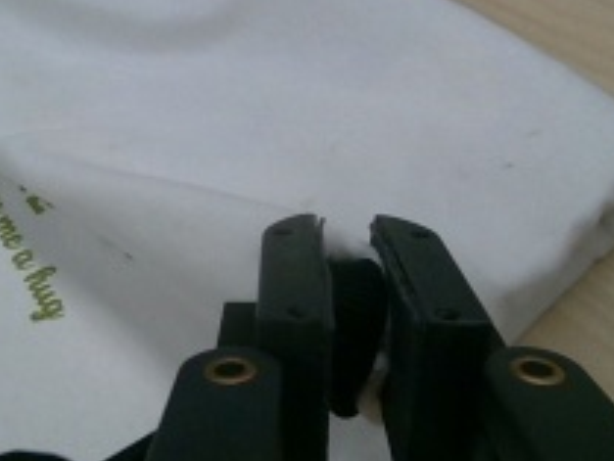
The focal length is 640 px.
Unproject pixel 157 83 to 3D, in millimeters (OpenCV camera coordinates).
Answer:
(-44, -43, 184)

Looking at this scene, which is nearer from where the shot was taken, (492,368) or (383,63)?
(492,368)

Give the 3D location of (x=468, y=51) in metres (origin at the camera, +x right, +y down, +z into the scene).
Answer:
(0.044, -0.049, 0.176)

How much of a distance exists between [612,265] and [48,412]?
5.65 inches

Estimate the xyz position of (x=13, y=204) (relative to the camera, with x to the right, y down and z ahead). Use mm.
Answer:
(-89, -8, 189)

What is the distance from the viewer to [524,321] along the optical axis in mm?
133

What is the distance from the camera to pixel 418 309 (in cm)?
7.8

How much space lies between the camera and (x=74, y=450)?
0.142m

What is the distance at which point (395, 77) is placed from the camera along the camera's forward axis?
0.175m

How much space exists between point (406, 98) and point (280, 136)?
0.035m

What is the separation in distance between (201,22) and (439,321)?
0.483 feet

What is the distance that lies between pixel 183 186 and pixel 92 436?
0.062 meters

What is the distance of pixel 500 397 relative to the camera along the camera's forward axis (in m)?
0.067

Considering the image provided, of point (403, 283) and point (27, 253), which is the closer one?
point (403, 283)

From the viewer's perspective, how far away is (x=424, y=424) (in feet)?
0.251

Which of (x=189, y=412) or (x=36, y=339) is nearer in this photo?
(x=189, y=412)

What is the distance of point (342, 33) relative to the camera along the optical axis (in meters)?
0.184

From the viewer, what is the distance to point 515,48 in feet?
0.572

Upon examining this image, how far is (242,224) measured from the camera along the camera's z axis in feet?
0.451

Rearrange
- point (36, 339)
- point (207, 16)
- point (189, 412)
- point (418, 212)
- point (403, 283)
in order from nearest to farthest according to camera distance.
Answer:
point (189, 412)
point (403, 283)
point (418, 212)
point (36, 339)
point (207, 16)

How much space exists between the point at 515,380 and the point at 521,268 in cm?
5.8

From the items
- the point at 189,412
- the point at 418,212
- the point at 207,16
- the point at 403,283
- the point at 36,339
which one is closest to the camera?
the point at 189,412

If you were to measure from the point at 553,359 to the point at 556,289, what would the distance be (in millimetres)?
71
